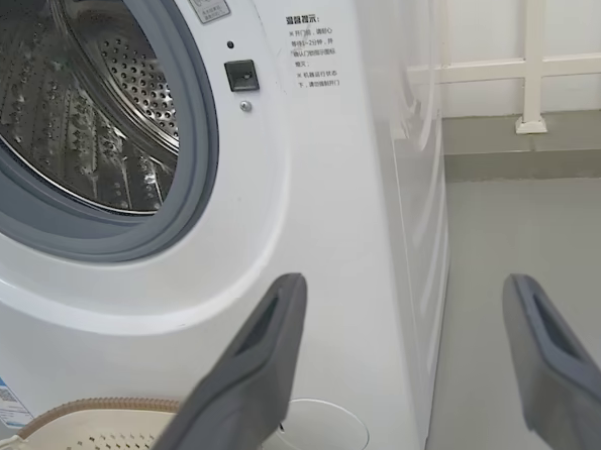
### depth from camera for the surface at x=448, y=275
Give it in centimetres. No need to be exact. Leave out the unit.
82

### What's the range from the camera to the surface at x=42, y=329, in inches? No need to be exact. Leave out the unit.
23

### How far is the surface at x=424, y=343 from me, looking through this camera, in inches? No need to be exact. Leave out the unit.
22

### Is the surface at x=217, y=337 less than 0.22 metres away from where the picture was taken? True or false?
False.

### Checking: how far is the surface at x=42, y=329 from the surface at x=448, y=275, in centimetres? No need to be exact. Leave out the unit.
57

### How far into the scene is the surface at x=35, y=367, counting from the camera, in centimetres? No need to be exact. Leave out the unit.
63

